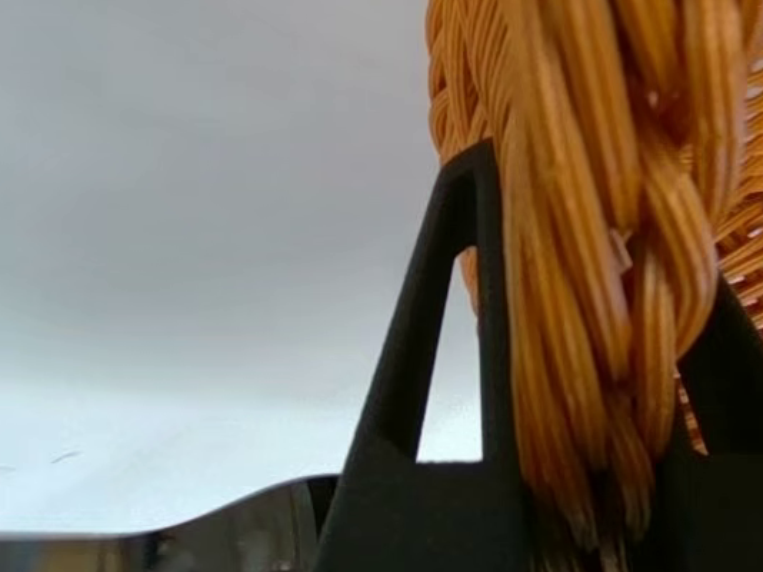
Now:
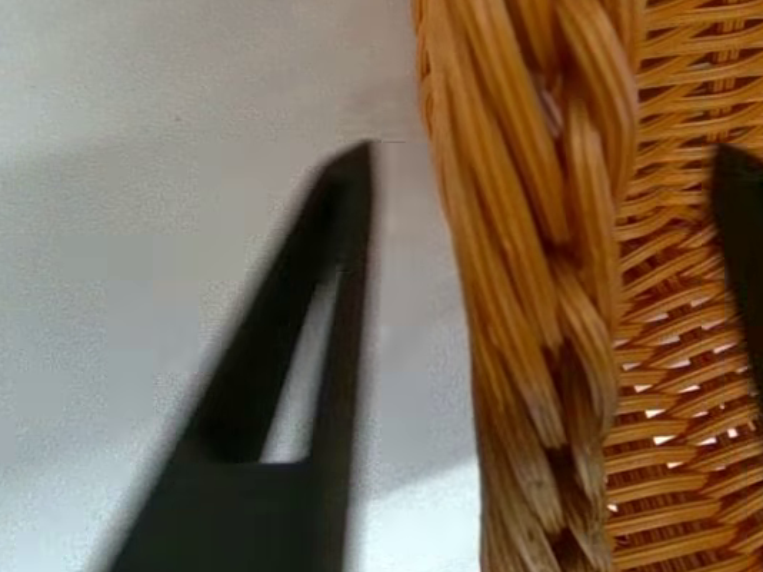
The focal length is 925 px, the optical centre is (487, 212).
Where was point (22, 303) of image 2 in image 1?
[308, 78]
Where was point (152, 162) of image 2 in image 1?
[417, 26]
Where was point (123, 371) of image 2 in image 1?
[329, 157]
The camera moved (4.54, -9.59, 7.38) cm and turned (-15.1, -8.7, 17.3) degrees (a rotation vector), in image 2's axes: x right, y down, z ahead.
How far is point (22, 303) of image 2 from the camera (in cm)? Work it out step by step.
Same point in image 1: (308, 78)
Lens distortion: small
With the camera's turn undone = (308, 78) rotated by (15.1, 8.7, -17.3) degrees = (371, -135)
Shift in y = -135 - 303 = -438 px
Pixels from centre = -135 - 212 = -347 px
Depth = (focal length × move down - pixels from centre × move ahead) / shift = (925 × (-9.59) - (-347) × 7.38) / (-438) = (-8870.75 - (-2560.86)) / (-438) = -6309.89 / (-438) = 14.4 cm
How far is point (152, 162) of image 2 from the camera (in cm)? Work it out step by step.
Same point in image 1: (417, 26)
Lens distortion: small
With the camera's turn undone = (417, 26) rotated by (15.1, 8.7, -17.3) degrees = (461, -232)
Shift in y = -232 - 162 = -394 px
Pixels from centre = -232 - 212 = -444 px
Depth = (focal length × move down - pixels from centre × move ahead) / shift = (925 × (-9.59) - (-444) × 7.38) / (-394) = (-8870.75 - (-3276.72)) / (-394) = -5594.03 / (-394) = 14.2 cm
